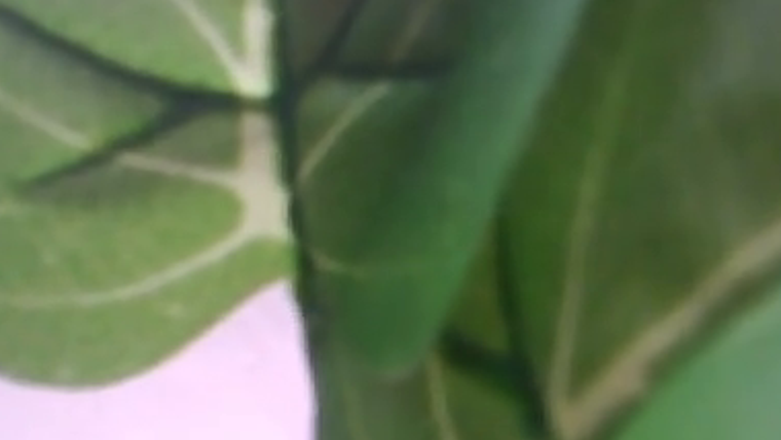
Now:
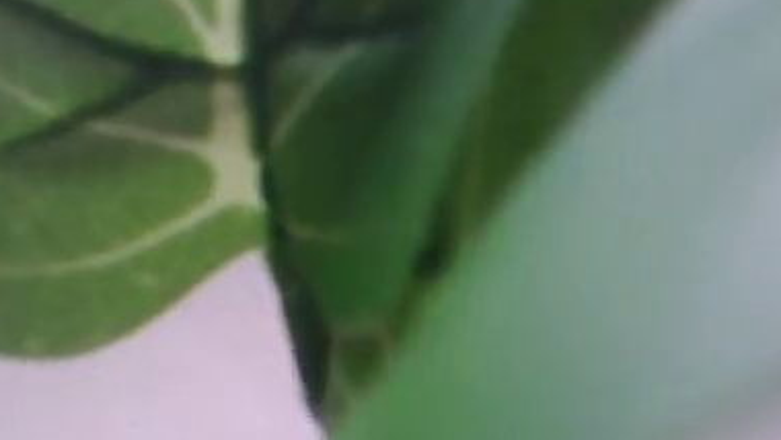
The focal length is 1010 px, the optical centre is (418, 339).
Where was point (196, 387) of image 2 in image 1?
[208, 416]
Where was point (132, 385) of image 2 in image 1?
[146, 408]
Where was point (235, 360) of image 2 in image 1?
[248, 392]
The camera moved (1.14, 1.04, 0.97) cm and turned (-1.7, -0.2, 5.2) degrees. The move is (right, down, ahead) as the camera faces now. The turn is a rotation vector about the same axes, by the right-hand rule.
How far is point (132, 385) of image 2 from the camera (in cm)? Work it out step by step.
Same point in image 1: (146, 408)
Lens distortion: small
Corrected for the turn = (146, 408) rotated by (1.7, 0.2, -5.2) degrees = (156, 402)
Shift in x = 156 - 132 = 24 px
Pixels from centre = 156 - 418 = -262 px
Depth = (focal length * move right - pixels from centre * move ahead) / shift = (1010 * 1.14 - (-262) * 0.97) / 24 = (1151.4 - (-254.14)) / 24 = 1405.54 / 24 = 58.6 cm
